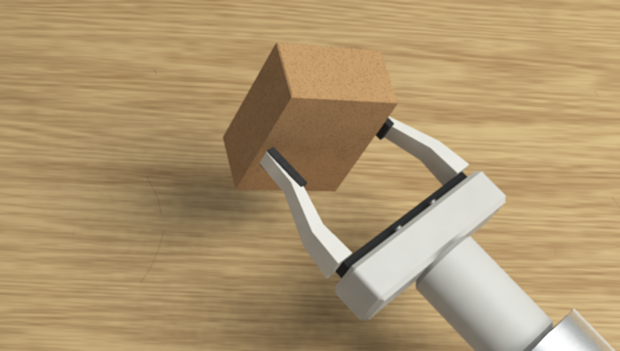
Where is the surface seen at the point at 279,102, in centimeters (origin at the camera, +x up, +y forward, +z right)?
(4.1, 72.5, -1.7)

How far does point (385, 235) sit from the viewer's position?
2.411 ft

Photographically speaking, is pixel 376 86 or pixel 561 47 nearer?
pixel 376 86

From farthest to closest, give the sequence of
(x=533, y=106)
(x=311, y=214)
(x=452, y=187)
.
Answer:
1. (x=533, y=106)
2. (x=452, y=187)
3. (x=311, y=214)

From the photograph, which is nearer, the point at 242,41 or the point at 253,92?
the point at 253,92

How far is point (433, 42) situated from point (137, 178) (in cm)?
24.7

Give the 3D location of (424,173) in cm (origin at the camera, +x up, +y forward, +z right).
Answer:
(0.1, 89.4, 7.9)

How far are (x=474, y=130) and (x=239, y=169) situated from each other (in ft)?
0.709

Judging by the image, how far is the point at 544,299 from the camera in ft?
2.780

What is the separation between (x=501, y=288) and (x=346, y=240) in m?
0.161

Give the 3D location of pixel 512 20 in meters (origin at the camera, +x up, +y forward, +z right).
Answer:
(0.117, 0.976, 0.153)

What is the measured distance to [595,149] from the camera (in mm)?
916

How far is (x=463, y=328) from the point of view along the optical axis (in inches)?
28.65

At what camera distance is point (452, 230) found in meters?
0.745

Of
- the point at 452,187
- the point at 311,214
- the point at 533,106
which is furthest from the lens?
the point at 533,106

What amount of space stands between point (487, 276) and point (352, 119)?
11.8 cm

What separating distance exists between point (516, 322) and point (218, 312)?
0.669 ft

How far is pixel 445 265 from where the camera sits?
0.725 meters

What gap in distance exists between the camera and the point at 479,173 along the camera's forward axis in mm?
780

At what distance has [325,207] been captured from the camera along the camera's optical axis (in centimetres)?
87.3

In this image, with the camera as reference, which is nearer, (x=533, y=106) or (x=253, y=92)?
(x=253, y=92)

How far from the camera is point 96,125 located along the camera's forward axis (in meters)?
0.895

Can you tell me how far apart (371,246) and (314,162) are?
0.075 m
